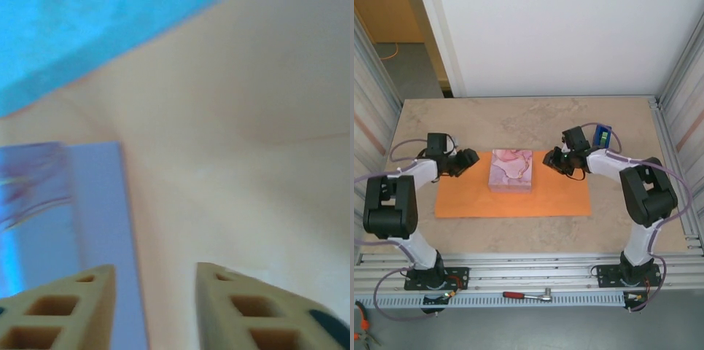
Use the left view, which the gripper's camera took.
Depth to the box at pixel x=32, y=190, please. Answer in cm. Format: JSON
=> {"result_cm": 11.4}
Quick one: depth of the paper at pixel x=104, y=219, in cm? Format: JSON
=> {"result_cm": 14.7}
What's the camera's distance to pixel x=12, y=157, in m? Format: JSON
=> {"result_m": 0.111}
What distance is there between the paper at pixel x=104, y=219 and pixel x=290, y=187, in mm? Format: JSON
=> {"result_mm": 90}
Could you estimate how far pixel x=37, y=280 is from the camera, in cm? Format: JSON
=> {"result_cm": 11.6}
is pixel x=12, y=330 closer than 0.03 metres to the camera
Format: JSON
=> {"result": false}
